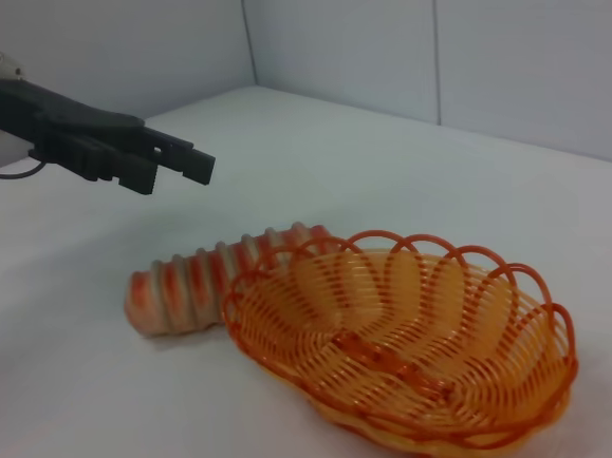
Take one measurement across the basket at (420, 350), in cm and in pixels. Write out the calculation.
Real size ≈ 18.7 cm
Edges: (223, 300), (573, 379)
Apparent size = √((573 − 223)² + (379 − 300)²) = 359 px
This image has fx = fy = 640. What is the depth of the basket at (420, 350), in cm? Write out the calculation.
Distance from the camera = focal length × real size ÷ apparent size = 640 × 18.7 ÷ 359 = 33.3 cm
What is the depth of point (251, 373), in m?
0.385
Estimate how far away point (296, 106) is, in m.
0.893
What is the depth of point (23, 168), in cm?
86.5
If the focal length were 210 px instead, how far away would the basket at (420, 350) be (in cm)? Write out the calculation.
Distance from the camera = focal length × real size ÷ apparent size = 210 × 18.7 ÷ 359 = 10.9 cm
